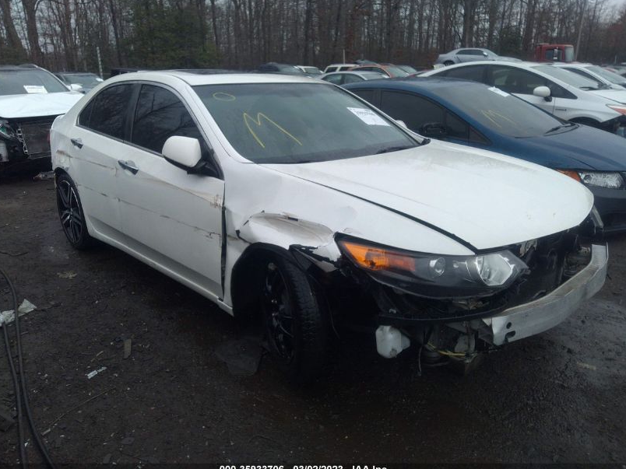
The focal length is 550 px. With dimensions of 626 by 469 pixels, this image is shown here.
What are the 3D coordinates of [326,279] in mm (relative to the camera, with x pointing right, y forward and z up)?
(65, 2625, -215)

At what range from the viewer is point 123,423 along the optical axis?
8.96 ft

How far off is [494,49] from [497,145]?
139ft

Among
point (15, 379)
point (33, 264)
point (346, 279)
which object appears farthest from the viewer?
point (33, 264)

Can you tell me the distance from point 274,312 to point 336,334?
43 cm

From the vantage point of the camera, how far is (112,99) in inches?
170

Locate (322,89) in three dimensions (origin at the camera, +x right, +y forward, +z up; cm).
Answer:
(7, 415, 110)

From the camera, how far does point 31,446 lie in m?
2.57

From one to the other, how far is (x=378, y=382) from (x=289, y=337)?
1.89 ft

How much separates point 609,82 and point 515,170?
9.79m

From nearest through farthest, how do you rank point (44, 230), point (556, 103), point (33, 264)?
point (33, 264)
point (44, 230)
point (556, 103)

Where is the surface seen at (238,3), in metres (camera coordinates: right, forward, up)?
(-4.83, 35.60, 15.01)

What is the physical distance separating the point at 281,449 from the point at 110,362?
130cm

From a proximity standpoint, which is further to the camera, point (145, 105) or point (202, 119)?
point (145, 105)

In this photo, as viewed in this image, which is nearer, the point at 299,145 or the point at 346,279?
the point at 346,279

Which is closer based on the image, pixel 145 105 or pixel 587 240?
pixel 587 240

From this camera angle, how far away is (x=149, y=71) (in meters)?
4.12

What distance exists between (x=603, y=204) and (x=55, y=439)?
4.41 m

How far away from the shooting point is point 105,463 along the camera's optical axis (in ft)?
8.10

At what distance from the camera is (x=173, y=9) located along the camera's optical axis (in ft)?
83.4

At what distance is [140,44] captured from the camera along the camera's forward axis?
2530 centimetres

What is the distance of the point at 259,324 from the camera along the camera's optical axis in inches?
144

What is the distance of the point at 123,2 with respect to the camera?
2539 cm
